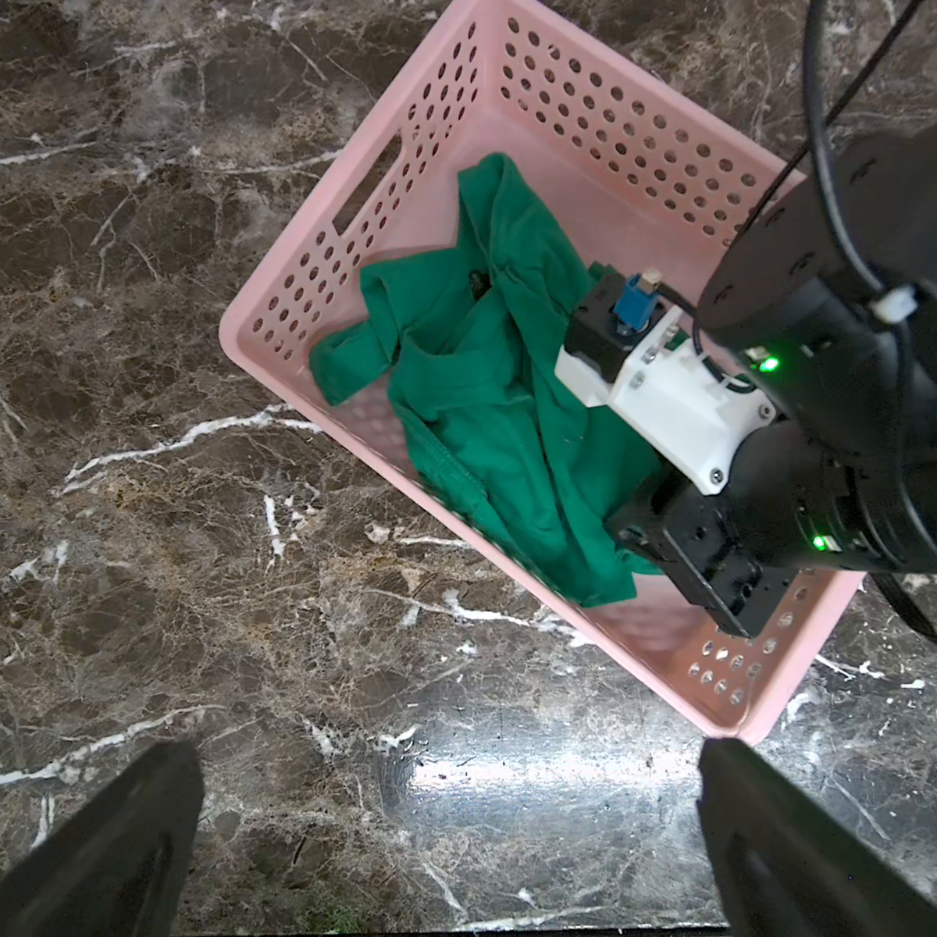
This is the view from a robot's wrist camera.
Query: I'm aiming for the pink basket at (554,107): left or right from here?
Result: Right
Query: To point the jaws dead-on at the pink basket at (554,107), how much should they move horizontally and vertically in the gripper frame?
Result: Right 7 cm, up 13 cm
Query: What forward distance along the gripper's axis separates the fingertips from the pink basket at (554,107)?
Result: 34 cm
